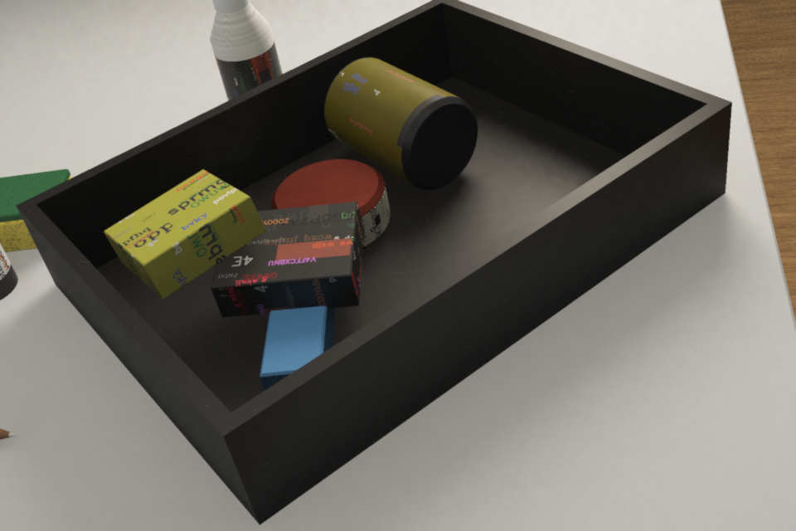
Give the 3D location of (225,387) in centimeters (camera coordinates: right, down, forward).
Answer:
(-11.0, 7.7, 61.2)

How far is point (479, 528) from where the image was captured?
1.659 ft

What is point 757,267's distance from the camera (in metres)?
0.625

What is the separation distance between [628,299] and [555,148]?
0.182 meters

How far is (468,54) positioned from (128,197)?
1.038 feet

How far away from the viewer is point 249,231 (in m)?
0.618

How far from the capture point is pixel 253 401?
49.7 centimetres

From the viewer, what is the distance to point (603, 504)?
0.505 meters

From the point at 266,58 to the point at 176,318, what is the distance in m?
0.256

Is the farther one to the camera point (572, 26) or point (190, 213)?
point (572, 26)

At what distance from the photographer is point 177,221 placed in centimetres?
61.3

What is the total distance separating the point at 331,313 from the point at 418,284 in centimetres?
6.6

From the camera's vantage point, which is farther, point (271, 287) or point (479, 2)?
point (479, 2)

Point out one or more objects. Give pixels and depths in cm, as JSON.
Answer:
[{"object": "box", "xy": [294, 262], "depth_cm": 61.5}]

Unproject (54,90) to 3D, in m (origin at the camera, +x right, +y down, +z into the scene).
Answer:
(-0.353, -0.179, 0.987)

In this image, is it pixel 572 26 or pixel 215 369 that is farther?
pixel 572 26

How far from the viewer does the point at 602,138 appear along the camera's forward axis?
0.750 metres

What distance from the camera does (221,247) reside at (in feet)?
2.000
